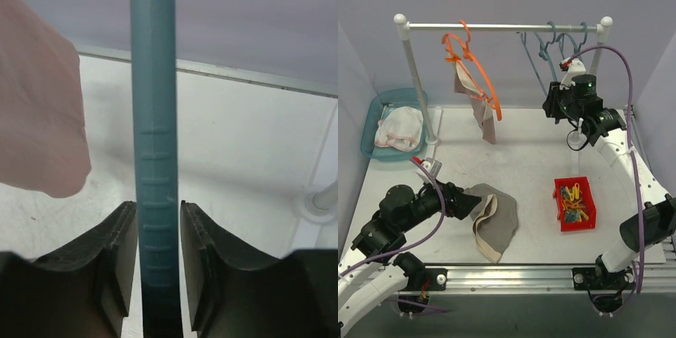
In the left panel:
[request] Please say if the dusty pink underwear at (27, 119) is on the left or right of the tool.
[reply] left
[request] Distance from the jaw tips to the dusty pink underwear at (27, 119) along the approach axis? (in meters) Round it.
[reply] 0.17 m
